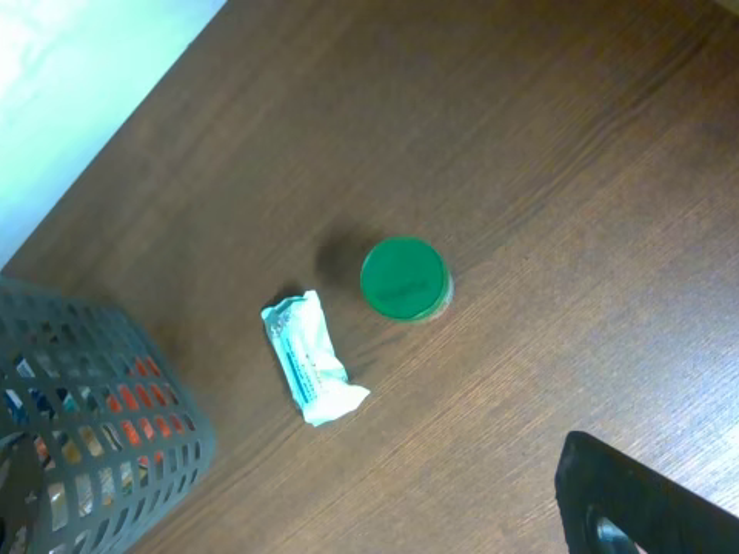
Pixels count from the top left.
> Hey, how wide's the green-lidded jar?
approximately 7.0 cm
